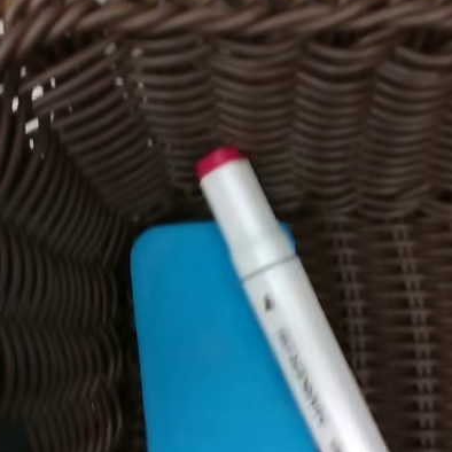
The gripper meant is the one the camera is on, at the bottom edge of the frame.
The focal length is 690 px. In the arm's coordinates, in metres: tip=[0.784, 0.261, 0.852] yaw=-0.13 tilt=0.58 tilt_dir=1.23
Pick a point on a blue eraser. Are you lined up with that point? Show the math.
Blue eraser: at (204, 412)
Where the gripper would land: (204, 406)
Error right in the image ≈ 0.000 m
Error up in the image ≈ -0.002 m
Image right, in the arm's axes = (cos(yaw), sin(yaw)) = (cos(-0.13), sin(-0.13)) = (0.992, -0.130)
Image up, in the arm's axes = (-sin(yaw), cos(yaw)) = (0.130, 0.992)
Move = error right × image right + error up × image up = 0.000 × (0.992, -0.130) + (-0.002) × (0.130, 0.992) = (0.000, -0.002) m
New position = tip + move = (0.784, 0.261) + (0.000, -0.002) = (0.784, 0.259) m
Distance to move = √(0.000² + (-0.002)²) = 0.002 m
Lined up (within 0.02 m)? 0.002 < 0.02, so yes
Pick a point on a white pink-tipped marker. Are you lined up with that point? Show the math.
White pink-tipped marker: at (297, 344)
Where the gripper would land: (204, 406)
Error right in the image ≈ 0.031 m
Error up in the image ≈ 0.021 m
Image right, in the arm's axes = (cos(yaw), sin(yaw)) = (cos(-0.13), sin(-0.13)) = (0.992, -0.130)
Image up, in the arm's axes = (-sin(yaw), cos(yaw)) = (0.130, 0.992)
Move = error right × image right + error up × image up = 0.031 × (0.992, -0.130) + 0.021 × (0.130, 0.992) = (0.033, 0.017) m
New position = tip + move = (0.784, 0.261) + (0.033, 0.017) = (0.817, 0.278) m
Distance to move = √(0.033² + 0.017²) = 0.037 m
Lined up (within 0.02 m)? 0.037 ≥ 0.02, so no
